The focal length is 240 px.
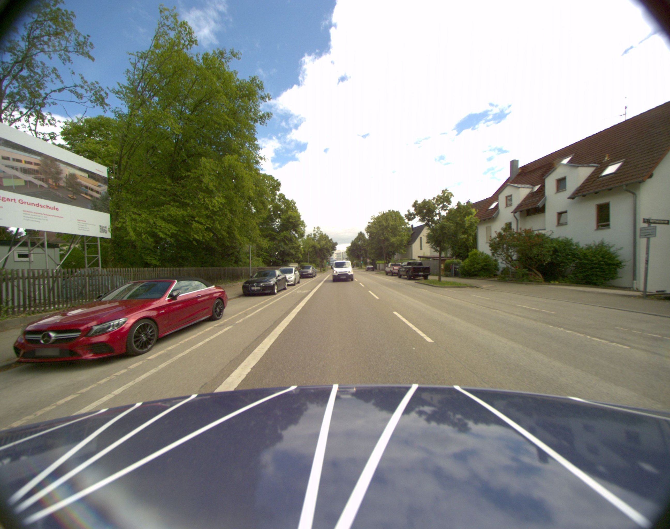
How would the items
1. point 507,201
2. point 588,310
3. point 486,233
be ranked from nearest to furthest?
point 588,310 < point 507,201 < point 486,233

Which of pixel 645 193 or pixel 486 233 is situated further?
pixel 486 233

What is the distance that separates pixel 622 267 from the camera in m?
13.3

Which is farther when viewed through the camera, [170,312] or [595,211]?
[595,211]

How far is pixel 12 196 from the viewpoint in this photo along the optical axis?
697cm

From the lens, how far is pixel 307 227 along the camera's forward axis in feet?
140

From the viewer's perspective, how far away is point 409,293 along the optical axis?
514 inches

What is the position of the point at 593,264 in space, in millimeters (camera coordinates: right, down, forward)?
(14648, -175, 13418)

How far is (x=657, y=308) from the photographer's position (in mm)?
7777

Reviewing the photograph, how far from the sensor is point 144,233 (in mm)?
12045

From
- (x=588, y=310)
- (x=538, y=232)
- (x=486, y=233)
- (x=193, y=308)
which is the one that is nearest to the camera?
(x=193, y=308)

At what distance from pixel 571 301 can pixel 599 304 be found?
0.88 metres

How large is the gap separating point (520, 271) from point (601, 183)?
23.2ft

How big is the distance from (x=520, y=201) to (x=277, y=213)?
30791 mm

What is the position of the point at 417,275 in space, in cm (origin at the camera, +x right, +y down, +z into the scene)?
(800, 82, 2307)

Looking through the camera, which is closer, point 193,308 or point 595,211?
point 193,308

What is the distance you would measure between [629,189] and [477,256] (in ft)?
30.0

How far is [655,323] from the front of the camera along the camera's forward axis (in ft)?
21.2

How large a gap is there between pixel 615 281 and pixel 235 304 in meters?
21.7

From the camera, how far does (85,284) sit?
25.3 feet

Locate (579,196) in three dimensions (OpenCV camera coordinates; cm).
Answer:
(1567, -456, 1516)

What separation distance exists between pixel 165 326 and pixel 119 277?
5.98 metres

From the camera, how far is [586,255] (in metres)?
13.9
